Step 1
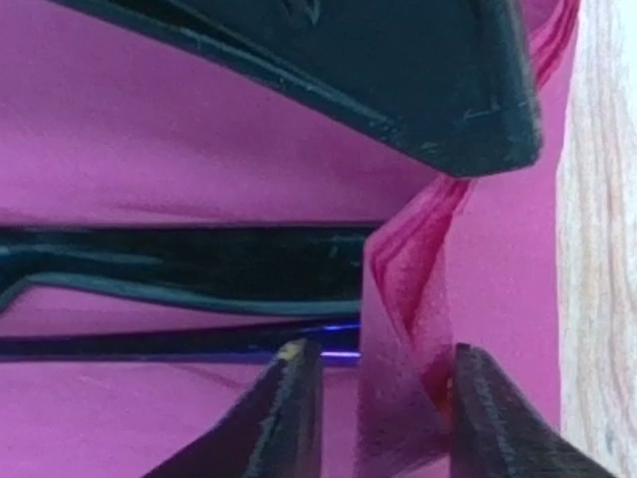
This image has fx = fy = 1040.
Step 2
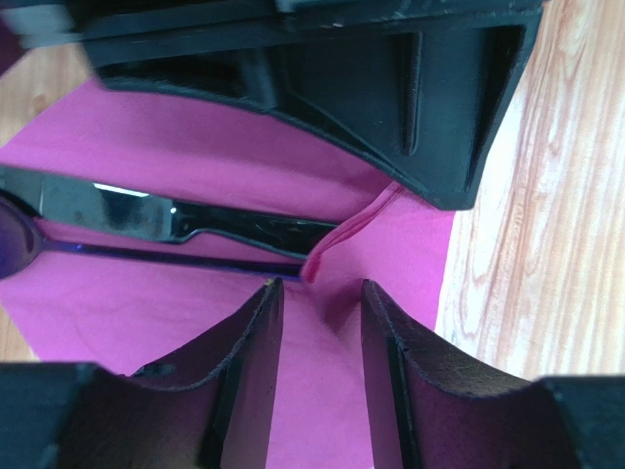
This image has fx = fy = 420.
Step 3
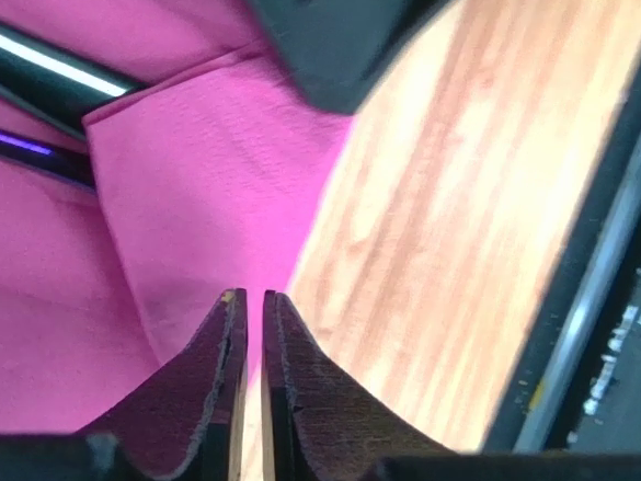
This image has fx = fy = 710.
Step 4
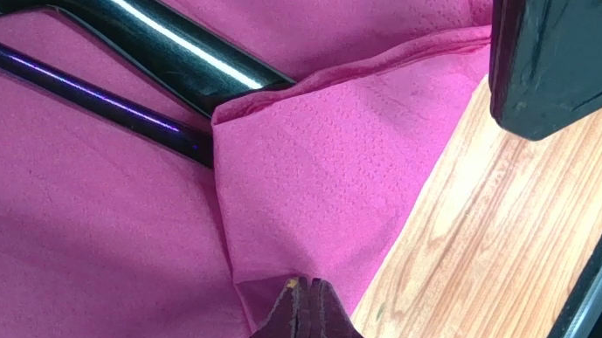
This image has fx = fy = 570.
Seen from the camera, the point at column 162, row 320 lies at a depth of 13.6 cm.
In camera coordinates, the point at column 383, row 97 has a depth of 14.5 cm.
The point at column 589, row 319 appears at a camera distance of 22.2 cm.
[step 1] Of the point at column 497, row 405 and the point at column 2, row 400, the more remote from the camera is the point at column 2, row 400.
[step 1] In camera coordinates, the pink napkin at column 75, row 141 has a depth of 20.1 cm.
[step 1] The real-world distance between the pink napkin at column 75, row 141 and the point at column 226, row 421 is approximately 10.3 cm.
